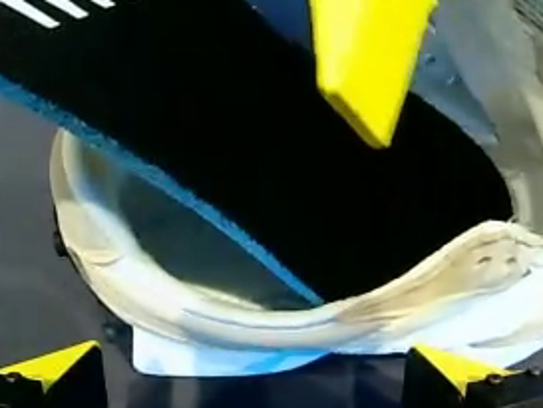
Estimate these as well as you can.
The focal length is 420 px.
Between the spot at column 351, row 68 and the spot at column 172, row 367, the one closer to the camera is the spot at column 351, row 68.
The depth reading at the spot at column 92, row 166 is 10.5 centimetres.
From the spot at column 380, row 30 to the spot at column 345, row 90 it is 1.7 centimetres.
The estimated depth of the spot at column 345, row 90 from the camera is 7.1 centimetres.
